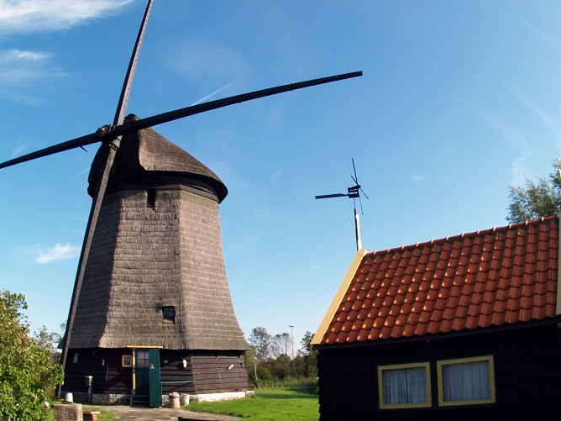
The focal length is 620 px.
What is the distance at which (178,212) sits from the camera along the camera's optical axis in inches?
1056

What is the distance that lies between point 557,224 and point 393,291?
3.41 m

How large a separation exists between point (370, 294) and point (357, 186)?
18.7 feet

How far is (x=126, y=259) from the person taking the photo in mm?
25789

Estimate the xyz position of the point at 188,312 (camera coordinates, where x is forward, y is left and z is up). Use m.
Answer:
(25.28, 3.77, -4.17)

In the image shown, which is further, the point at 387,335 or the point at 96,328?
the point at 96,328

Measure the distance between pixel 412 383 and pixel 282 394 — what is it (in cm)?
2076

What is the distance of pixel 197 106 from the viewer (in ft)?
59.4

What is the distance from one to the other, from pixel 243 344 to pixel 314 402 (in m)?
4.03

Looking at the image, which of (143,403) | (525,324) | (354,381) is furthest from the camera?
(143,403)

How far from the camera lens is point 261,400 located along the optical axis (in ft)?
84.9

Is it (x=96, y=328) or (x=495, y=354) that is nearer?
(x=495, y=354)

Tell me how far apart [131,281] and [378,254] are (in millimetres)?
14265

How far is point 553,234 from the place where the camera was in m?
11.8

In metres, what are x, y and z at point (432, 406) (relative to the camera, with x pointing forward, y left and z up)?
(10.83, -2.69, -3.47)

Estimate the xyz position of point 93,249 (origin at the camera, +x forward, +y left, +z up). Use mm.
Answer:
(26965, 8110, -1692)

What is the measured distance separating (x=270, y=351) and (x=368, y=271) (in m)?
56.9

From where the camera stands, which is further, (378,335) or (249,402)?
(249,402)

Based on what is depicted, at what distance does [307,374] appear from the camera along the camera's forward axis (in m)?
42.4

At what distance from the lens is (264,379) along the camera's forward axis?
4415 centimetres

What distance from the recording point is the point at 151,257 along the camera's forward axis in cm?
2606

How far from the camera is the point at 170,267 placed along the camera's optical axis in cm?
2588

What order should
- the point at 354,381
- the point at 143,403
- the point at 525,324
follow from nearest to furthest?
the point at 525,324 → the point at 354,381 → the point at 143,403
